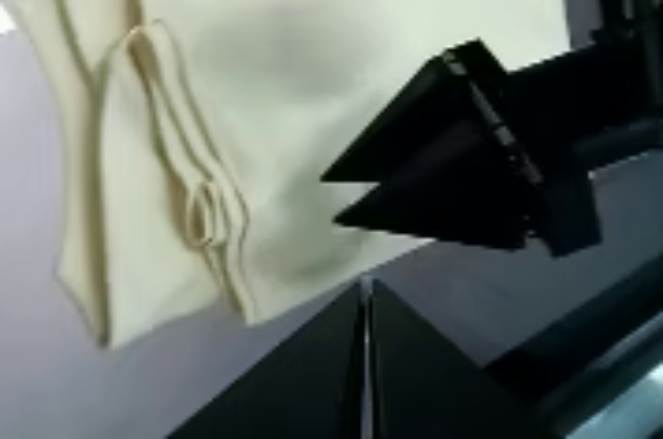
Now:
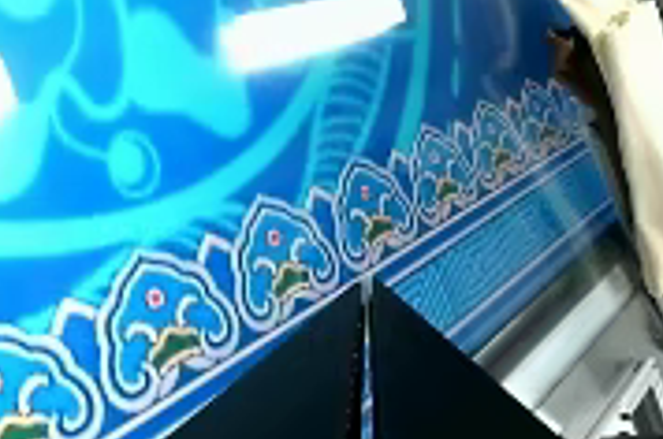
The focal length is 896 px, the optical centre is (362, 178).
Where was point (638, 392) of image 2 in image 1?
out of view
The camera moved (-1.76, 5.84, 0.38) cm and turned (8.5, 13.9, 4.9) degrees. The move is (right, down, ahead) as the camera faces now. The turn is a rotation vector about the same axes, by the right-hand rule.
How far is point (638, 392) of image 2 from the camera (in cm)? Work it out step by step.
Same point in image 1: out of view, so can't triangulate
Depth by eye ≈ 87.3 cm
